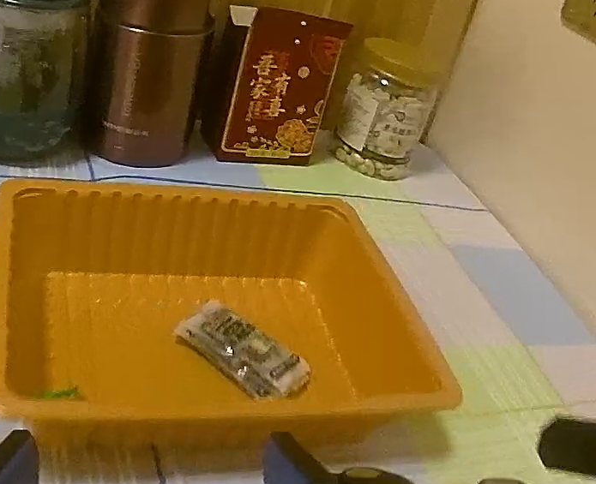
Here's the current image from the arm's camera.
Input: How long would a straight line from the point at column 221, row 54 to the point at column 348, row 230 be? Report lengths in cm.
Output: 25 cm.
Input: Between the point at column 348, row 230 and the point at column 534, row 149, what's closest to the camera?
Output: The point at column 348, row 230.
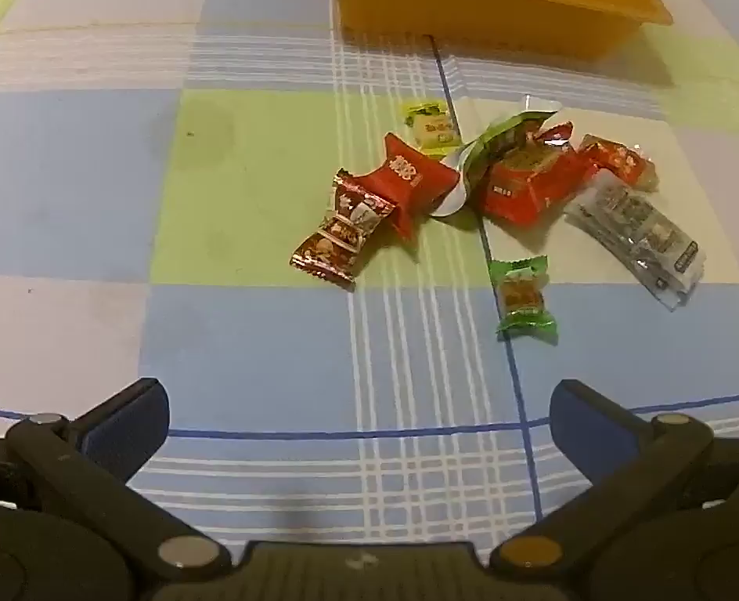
Input: How long would a straight line from the point at column 31, row 400 to the point at column 405, row 325 be? Report lengths in cm.
Output: 18 cm.
Input: Between the point at column 199, row 394 and the point at column 168, row 31, what's closest to the camera?
Output: The point at column 199, row 394.
